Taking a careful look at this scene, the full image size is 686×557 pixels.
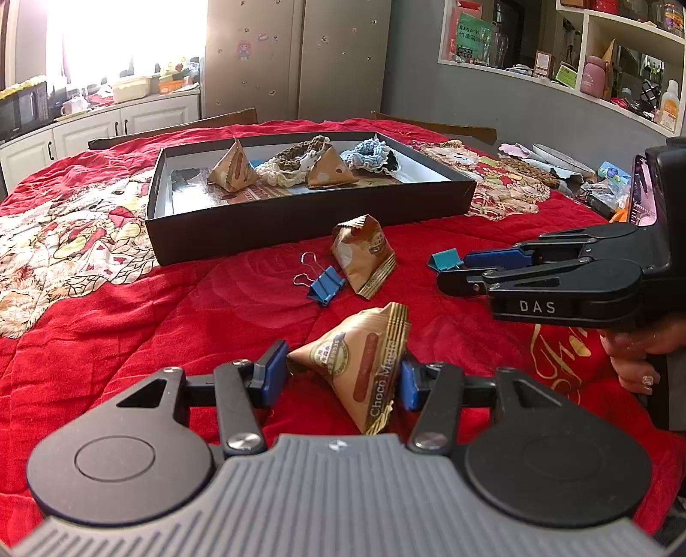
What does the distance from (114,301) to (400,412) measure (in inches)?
7.59

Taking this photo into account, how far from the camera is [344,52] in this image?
1296 mm

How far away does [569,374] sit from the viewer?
0.515 ft

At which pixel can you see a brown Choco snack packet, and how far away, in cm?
(362, 369), 12.7 cm

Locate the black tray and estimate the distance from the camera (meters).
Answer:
[309,214], 0.249 meters

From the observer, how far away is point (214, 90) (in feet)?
3.822

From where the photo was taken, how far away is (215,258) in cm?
23.1

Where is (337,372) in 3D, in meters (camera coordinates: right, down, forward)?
(-0.001, 0.042, 0.131)

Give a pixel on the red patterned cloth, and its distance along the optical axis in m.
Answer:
(107, 308), 0.174 m

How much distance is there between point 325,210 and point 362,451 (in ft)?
0.706

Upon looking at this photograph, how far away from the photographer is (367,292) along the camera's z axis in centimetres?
21.1

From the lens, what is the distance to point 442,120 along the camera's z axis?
50.79 inches

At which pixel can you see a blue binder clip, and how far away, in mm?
(326, 283), 209 mm

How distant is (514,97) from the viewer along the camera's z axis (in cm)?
91.9

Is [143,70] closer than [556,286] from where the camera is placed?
No

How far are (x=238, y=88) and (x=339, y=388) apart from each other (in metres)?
1.459

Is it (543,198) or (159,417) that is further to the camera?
(543,198)

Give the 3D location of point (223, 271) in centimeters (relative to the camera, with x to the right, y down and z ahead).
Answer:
(-8.3, 0.0, 22.0)

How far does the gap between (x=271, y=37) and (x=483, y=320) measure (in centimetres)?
147.7

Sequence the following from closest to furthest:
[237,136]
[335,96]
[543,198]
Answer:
[543,198] → [237,136] → [335,96]

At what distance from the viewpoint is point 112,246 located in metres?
0.231
